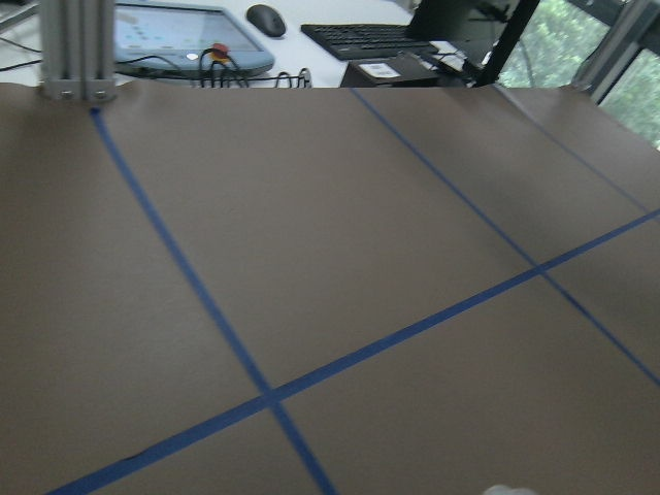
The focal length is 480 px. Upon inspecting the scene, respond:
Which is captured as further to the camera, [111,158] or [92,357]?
[111,158]

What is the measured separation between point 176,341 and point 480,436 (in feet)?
0.905

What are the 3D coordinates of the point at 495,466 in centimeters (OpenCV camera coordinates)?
(14.2, 18.6, 40.9)

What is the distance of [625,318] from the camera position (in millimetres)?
643

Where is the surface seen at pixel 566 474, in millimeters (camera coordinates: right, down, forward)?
(216, 206, 435)

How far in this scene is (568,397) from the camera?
51.4cm

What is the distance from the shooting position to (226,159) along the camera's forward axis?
0.585 meters

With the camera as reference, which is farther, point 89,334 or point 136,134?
point 136,134

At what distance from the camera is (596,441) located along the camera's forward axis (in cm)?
48.2

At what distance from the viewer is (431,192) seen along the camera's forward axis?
0.741m

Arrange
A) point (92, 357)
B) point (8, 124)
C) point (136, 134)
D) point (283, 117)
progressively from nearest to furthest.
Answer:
point (92, 357)
point (8, 124)
point (136, 134)
point (283, 117)

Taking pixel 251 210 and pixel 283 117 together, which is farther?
pixel 283 117

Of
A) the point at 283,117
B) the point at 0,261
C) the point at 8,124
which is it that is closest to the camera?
the point at 0,261

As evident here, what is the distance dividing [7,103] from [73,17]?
0.113 m

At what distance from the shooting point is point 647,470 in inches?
18.91

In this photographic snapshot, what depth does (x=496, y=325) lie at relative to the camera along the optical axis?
1.821 ft

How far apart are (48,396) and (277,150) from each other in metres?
0.425

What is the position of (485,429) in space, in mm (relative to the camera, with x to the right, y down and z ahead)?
(141, 164, 435)

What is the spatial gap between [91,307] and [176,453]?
132 mm

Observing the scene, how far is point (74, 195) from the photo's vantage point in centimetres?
44.3

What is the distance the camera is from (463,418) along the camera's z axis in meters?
0.435

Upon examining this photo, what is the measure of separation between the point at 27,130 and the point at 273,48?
612mm

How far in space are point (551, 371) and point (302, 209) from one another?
1.105ft
